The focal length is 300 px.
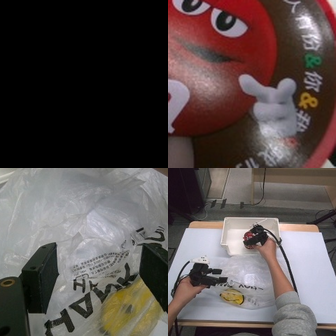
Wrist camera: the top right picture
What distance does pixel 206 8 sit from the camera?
0.058 metres

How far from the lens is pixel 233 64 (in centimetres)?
5.6

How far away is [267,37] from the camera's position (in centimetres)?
5.9

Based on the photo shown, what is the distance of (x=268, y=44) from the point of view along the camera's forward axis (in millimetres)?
58

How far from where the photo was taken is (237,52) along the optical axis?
0.057 metres
